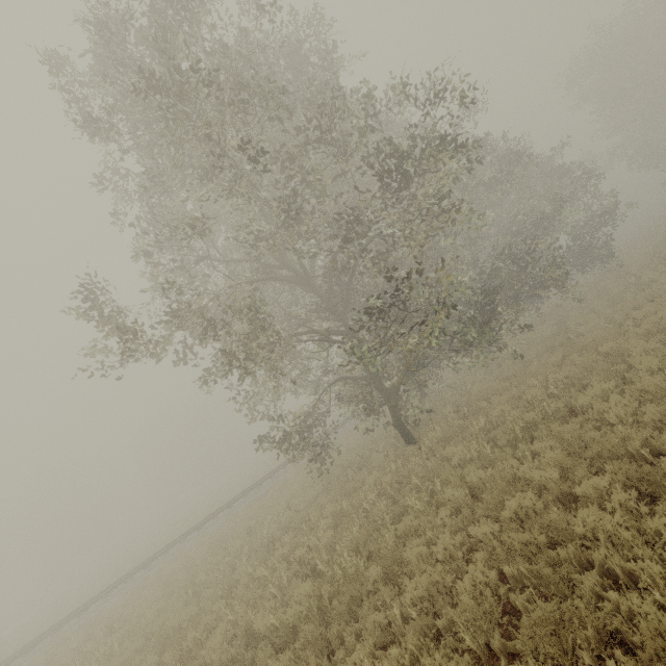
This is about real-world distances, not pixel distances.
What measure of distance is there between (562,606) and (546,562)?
1.16 metres

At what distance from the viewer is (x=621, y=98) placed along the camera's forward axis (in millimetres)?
26797

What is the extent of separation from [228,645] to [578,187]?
85.4ft

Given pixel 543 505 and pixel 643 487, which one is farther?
pixel 543 505

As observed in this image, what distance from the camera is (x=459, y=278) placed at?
320 inches

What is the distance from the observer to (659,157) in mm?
29125

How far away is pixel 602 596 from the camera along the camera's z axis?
411 centimetres

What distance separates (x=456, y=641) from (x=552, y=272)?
1400 centimetres

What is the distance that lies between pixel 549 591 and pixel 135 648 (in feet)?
40.6

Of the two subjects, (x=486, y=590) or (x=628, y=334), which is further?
(x=628, y=334)

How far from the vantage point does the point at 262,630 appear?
22.8 feet

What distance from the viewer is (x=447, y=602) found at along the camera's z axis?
17.1 ft

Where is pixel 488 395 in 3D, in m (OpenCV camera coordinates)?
(6.08, 2.46, 13.02)

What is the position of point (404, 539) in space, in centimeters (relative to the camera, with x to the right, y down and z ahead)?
(160, 465, 749)

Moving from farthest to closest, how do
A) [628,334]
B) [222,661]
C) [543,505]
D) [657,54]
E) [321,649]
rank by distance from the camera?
[657,54], [628,334], [222,661], [321,649], [543,505]

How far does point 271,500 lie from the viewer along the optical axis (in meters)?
18.0

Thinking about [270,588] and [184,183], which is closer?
[270,588]

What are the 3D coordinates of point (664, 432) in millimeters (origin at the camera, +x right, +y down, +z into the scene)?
(5820, 1745, 5848)

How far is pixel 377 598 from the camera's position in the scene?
6039 mm

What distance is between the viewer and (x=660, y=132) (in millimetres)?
31969

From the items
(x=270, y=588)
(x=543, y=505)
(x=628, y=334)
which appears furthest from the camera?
(x=628, y=334)
